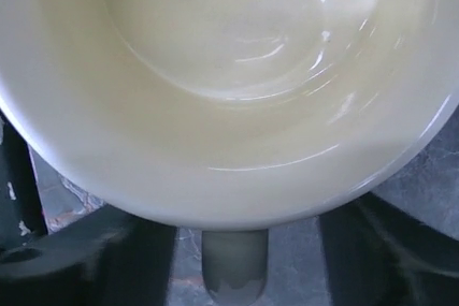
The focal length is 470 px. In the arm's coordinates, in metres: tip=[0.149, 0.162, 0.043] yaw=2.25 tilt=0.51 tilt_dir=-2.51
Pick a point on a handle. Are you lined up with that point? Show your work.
Handle: at (234, 250)
Going straight down, the gripper lands at: (248, 167)
Gap right in the picture ≈ -0.004 m
Gap up in the picture ≈ 0.003 m
Picture right, in the arm's axes = (cos(yaw), sin(yaw)) = (cos(2.25), sin(2.25)) = (-0.628, 0.778)
Picture up, in the arm's axes = (-sin(yaw), cos(yaw)) = (-0.778, -0.628)
Move = gap right * picture right + gap up * picture up = -0.004 * (-0.628, 0.778) + 0.003 * (-0.778, -0.628) = (0.000, -0.005) m
Target = tip + move = (0.149, 0.162) + (0.000, -0.005) = (0.149, 0.157) m
Distance to move = sqrt(0.000^2 + (-0.005)^2) = 0.005 m
Lined up (within 0.02 m)? 0.005 < 0.02, so yes
